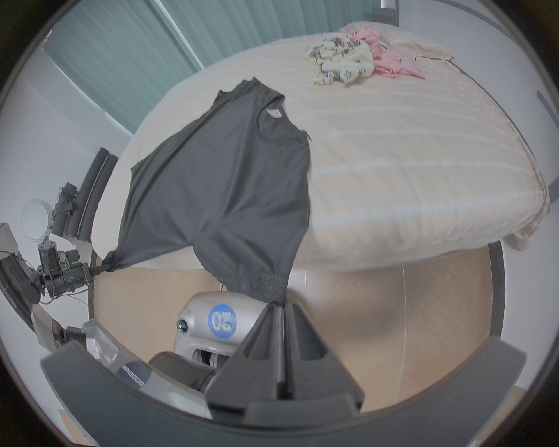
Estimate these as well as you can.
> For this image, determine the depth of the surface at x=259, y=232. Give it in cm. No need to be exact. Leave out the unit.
20
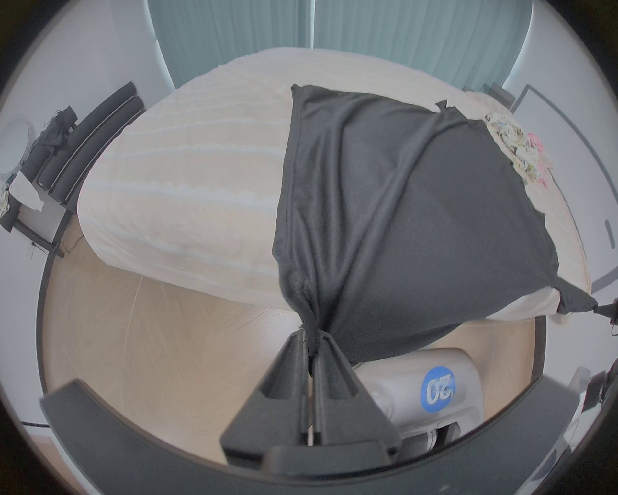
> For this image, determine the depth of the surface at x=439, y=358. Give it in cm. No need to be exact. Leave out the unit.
25
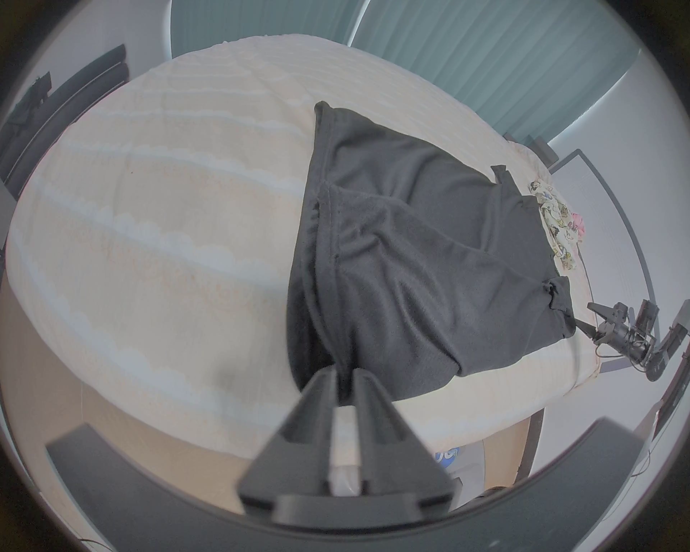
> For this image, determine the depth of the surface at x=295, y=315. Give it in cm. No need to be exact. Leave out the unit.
10
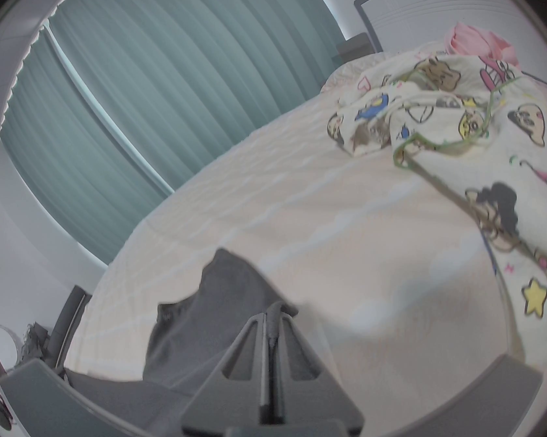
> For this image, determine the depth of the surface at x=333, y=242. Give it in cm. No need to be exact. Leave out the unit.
13
